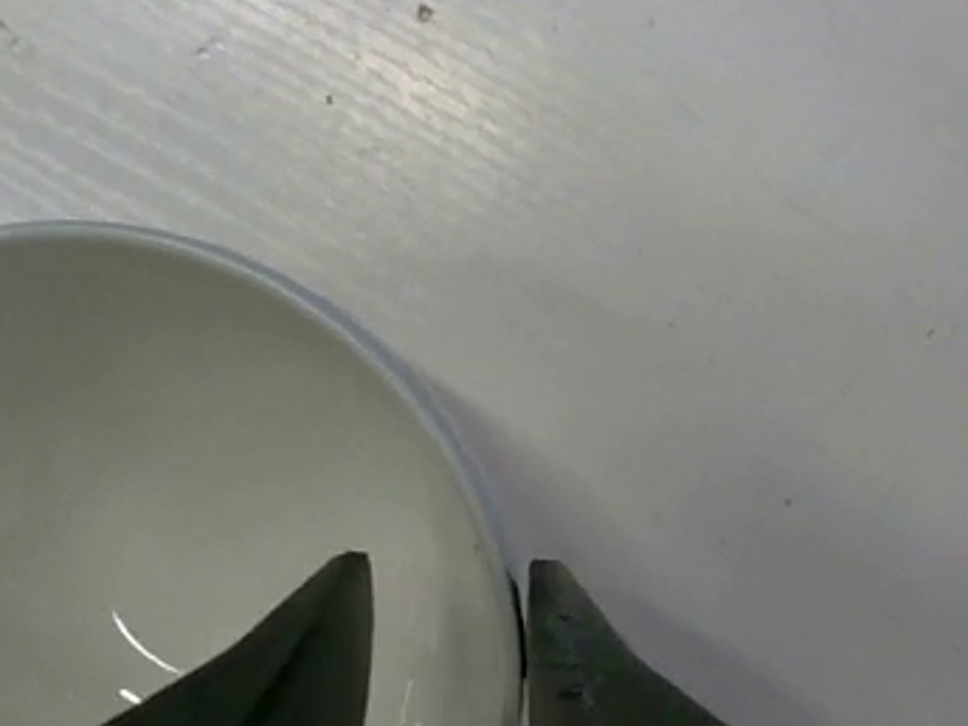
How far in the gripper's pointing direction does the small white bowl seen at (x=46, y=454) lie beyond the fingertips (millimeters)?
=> 34 millimeters
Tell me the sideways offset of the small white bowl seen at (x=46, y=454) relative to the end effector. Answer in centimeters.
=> 6.7 centimeters to the left
